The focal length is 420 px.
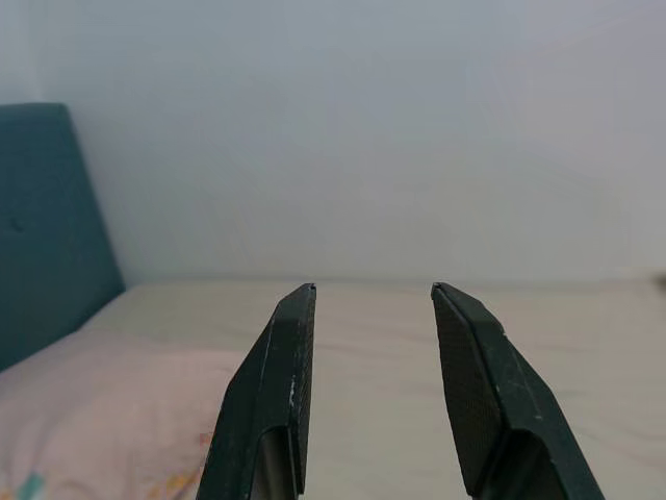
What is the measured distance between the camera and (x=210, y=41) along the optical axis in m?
0.83

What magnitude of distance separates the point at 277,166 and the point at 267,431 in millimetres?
852

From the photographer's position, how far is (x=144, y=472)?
0.48m

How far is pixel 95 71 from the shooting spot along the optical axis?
2.873ft

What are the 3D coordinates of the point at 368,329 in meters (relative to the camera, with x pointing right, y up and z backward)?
(0.068, -0.163, -0.796)

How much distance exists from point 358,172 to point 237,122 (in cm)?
27.0

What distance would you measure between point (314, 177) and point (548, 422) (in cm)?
84.1

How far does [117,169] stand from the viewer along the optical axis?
0.94 meters

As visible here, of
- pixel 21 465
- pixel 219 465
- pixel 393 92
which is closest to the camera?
pixel 219 465

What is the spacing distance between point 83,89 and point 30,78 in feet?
0.40

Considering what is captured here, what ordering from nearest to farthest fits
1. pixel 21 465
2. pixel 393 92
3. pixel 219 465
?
pixel 219 465, pixel 21 465, pixel 393 92

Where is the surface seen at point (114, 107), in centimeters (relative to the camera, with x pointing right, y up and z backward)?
(-46.5, 28.8, -89.6)

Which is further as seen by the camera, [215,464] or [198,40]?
[198,40]

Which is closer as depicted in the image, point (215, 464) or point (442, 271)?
point (215, 464)

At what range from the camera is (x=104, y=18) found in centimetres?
83.8

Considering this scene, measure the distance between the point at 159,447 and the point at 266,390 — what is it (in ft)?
1.69

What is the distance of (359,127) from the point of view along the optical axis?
2.759 feet

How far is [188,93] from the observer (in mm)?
864

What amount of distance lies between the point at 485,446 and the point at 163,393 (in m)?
0.55

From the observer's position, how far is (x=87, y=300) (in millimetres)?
935

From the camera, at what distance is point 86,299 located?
93.1cm

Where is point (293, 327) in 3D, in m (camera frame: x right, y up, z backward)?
(-0.008, -0.017, -0.085)
